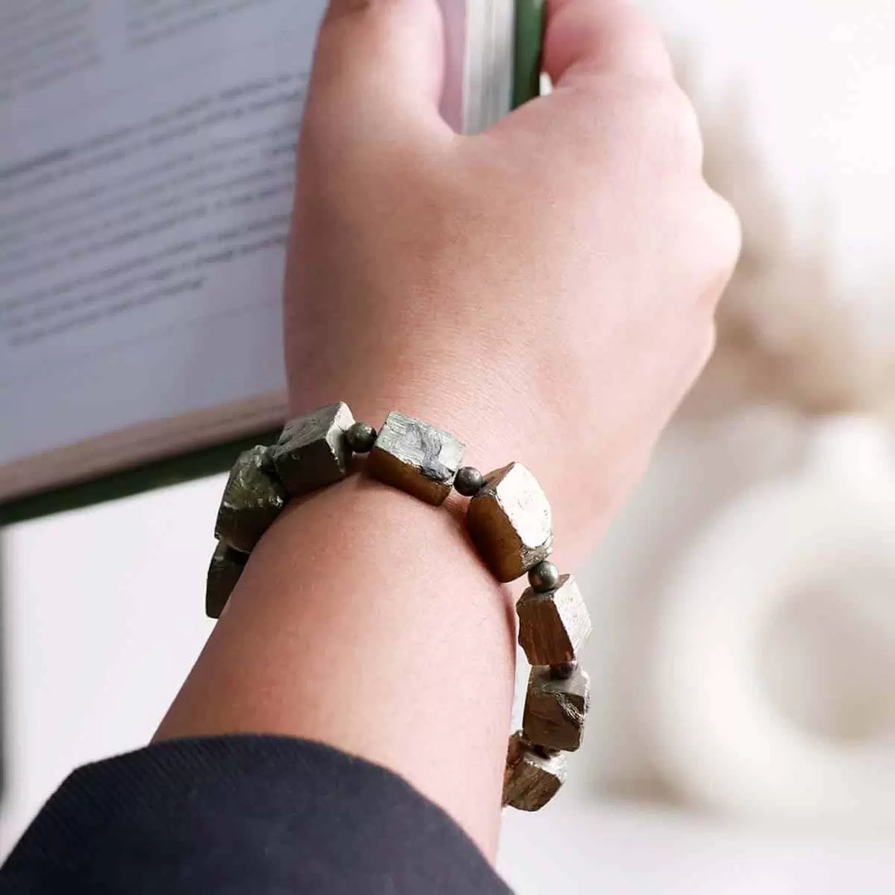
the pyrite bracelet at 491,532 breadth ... 7 cm
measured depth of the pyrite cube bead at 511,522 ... 27 cm
